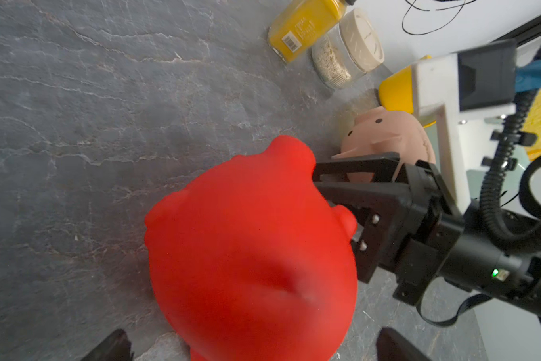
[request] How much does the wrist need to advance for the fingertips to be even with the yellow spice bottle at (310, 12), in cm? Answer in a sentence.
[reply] Only counting the approach direction, the yellow spice bottle at (310, 12) is forward of the fingertip plane by 27.3 cm.
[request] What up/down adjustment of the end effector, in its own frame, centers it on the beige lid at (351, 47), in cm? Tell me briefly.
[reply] The gripper should go 7.8 cm up.
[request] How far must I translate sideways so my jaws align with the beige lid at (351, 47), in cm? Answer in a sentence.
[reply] The off-center distance of the beige lid at (351, 47) from the gripper centerline is 13.1 cm to the right.
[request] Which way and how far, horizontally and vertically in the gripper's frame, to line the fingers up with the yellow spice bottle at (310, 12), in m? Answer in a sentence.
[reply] It's 0.064 m to the right and 0.112 m up in the gripper's frame.
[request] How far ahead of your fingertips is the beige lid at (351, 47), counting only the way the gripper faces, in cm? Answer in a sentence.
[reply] The along-axis distance from the fingertips to the beige lid at (351, 47) works out to 32.6 cm.
